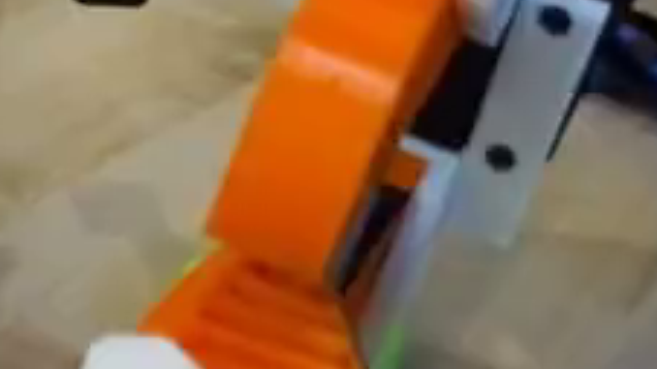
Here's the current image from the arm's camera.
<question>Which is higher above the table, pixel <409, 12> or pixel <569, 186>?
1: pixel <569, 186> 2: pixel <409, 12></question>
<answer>2</answer>
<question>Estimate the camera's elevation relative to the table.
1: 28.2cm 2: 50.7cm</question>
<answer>1</answer>
